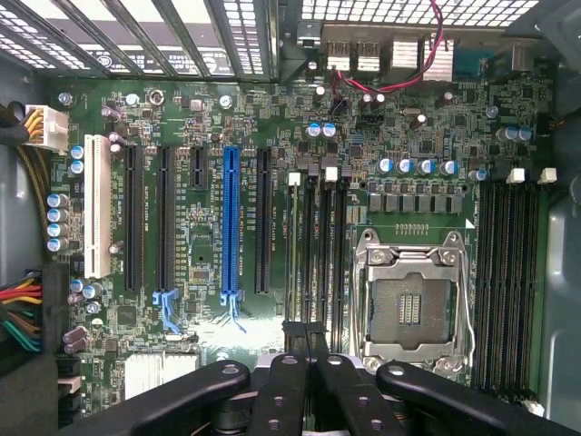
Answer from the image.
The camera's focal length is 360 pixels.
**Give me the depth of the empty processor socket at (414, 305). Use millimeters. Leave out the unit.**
231

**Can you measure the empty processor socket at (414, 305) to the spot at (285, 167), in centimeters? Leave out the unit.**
12.2

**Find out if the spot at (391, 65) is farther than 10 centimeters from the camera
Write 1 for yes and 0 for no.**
1

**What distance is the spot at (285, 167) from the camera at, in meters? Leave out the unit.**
0.227

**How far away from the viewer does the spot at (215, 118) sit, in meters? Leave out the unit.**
0.226

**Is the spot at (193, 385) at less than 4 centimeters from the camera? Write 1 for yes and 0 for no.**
0

